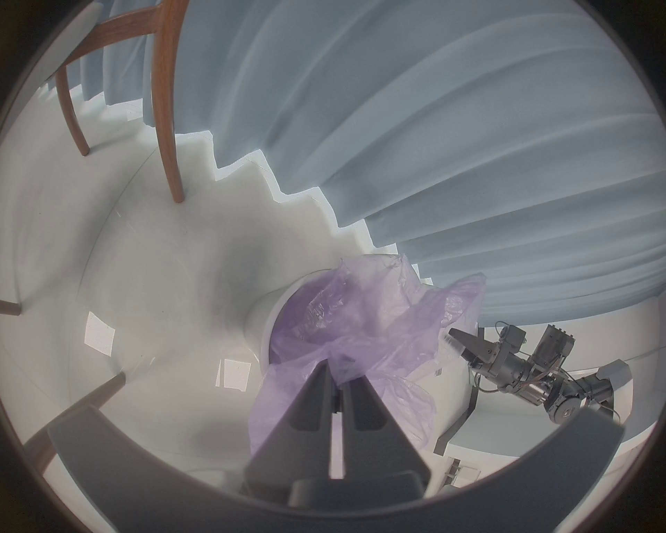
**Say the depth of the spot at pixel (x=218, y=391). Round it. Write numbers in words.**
twelve inches

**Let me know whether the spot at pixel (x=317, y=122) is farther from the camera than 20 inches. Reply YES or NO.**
NO

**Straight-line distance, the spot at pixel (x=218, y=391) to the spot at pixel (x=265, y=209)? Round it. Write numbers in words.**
eighteen inches

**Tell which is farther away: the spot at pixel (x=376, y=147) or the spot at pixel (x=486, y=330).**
the spot at pixel (x=486, y=330)

